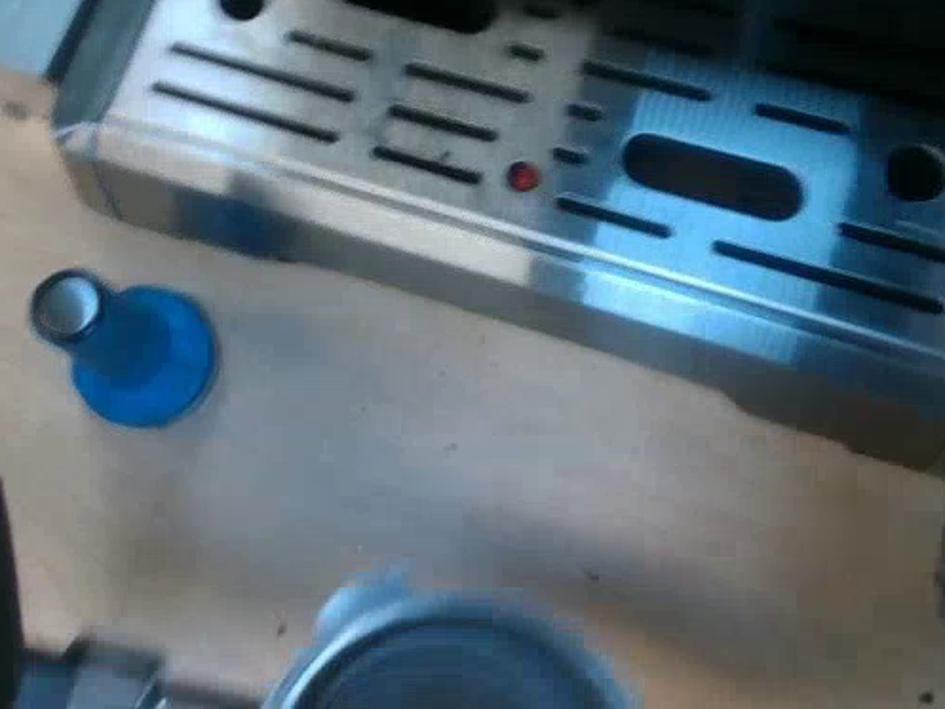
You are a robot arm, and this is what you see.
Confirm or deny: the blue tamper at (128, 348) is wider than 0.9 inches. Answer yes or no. Yes.
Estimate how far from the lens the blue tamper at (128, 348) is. About 371 millimeters.
